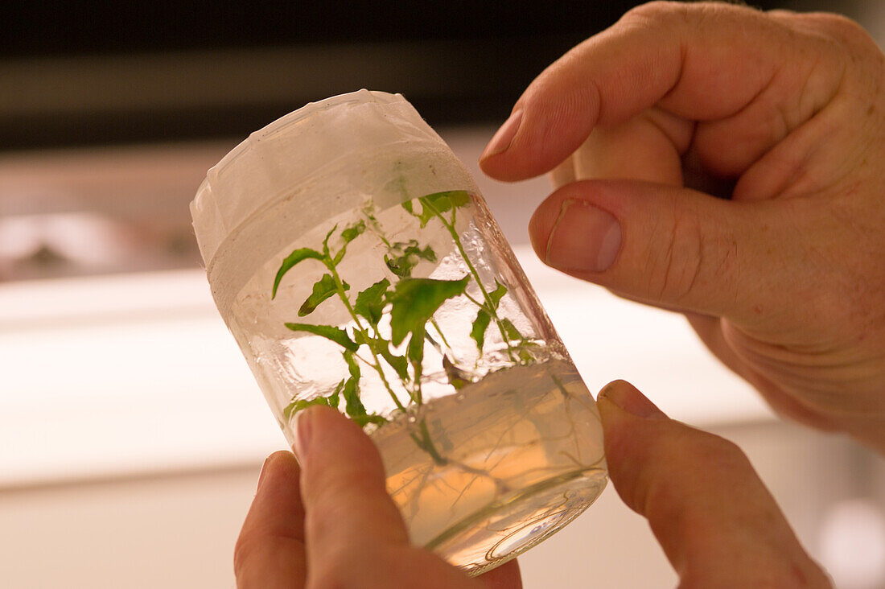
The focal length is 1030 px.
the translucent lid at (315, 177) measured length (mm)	55
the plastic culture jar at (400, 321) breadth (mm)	60
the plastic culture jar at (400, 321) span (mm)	104
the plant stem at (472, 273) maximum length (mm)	40
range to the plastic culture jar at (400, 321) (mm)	211
